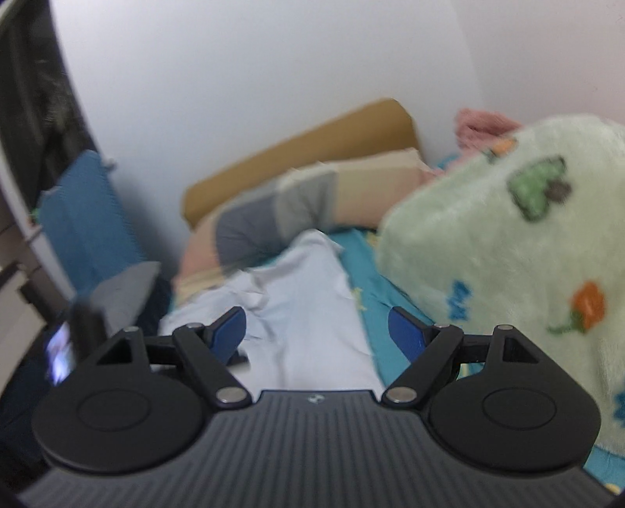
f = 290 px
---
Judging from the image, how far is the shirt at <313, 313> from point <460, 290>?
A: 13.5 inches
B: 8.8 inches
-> B
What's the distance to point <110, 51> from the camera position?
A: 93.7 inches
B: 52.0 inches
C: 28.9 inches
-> C
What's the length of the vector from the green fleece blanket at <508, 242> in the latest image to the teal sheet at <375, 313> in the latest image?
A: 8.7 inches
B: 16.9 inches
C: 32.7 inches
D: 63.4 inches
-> A
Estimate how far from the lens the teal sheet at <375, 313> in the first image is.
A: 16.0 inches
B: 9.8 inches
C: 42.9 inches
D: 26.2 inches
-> A
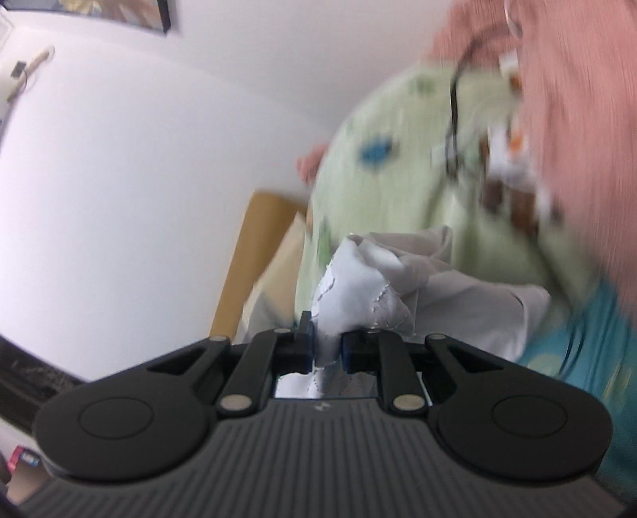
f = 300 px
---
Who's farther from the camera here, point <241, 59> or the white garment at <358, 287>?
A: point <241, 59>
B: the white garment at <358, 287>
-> A
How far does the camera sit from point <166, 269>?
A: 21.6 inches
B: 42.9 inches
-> B
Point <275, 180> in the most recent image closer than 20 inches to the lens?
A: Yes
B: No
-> B
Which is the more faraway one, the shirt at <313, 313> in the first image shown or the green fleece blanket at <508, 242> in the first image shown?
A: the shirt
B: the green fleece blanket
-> A
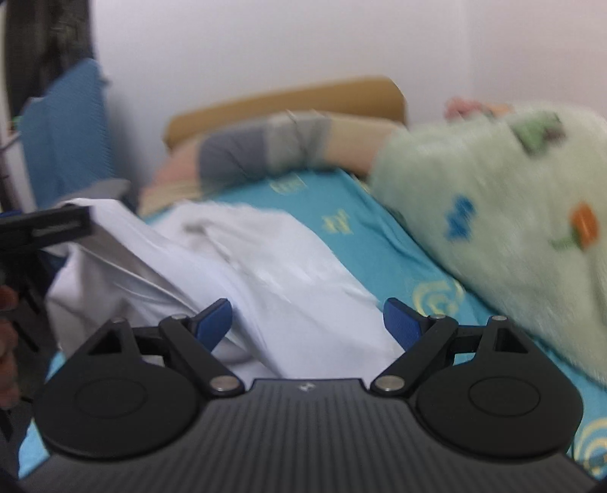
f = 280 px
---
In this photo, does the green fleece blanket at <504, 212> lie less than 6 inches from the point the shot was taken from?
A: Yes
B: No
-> B
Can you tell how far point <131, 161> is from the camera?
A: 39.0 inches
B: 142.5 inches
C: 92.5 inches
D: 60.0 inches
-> A
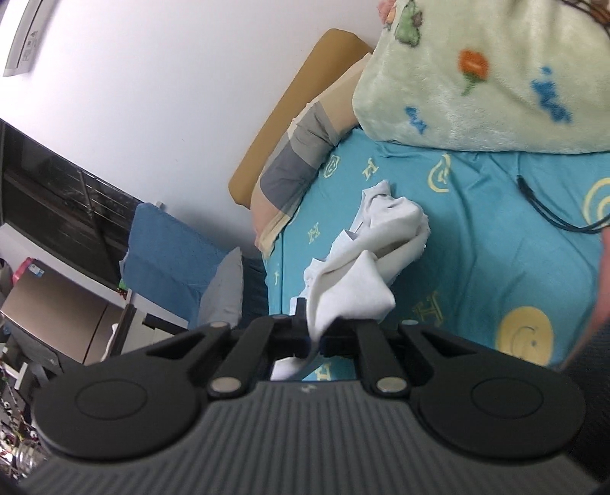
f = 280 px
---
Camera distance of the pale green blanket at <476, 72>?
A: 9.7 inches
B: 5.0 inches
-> A
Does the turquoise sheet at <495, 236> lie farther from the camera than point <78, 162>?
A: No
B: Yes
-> A
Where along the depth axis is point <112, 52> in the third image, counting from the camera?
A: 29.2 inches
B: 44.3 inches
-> A
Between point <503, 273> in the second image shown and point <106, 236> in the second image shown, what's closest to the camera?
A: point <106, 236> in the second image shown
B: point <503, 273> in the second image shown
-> B
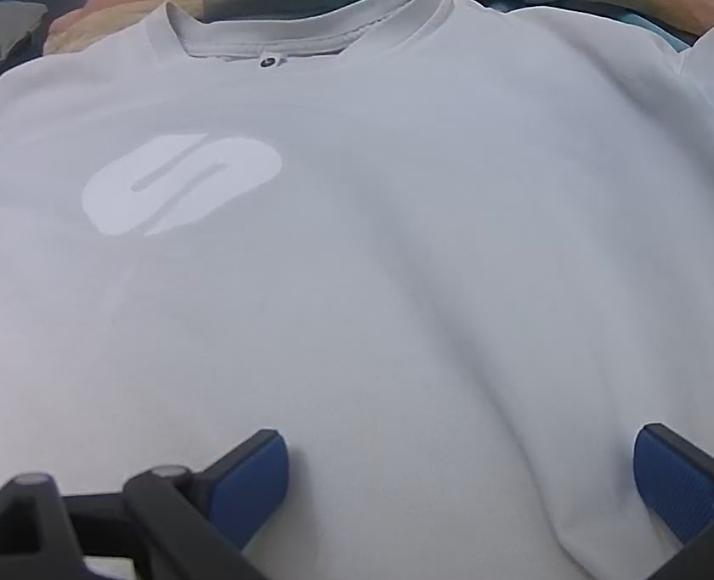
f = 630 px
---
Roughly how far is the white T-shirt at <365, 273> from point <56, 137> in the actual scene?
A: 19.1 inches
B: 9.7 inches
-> B
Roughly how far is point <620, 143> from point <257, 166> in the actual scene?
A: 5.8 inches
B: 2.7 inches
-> A
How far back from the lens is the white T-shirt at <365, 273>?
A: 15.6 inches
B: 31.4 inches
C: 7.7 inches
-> C
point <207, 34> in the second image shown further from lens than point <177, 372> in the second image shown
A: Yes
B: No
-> A
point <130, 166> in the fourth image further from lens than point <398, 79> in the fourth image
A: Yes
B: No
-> A
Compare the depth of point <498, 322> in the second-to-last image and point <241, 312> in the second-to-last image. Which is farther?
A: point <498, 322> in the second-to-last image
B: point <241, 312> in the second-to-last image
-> B
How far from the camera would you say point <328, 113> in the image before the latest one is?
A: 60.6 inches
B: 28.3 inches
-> B
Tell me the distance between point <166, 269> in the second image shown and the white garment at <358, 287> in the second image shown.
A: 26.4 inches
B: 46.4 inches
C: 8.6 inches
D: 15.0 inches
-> B
